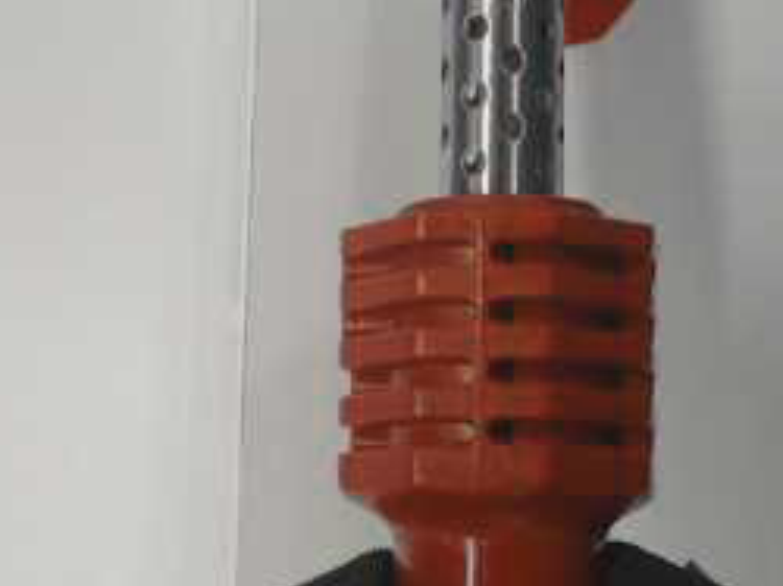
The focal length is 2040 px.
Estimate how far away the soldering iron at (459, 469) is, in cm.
15.3
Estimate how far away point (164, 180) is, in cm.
21.5
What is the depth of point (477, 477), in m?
0.146
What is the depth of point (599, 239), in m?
0.150
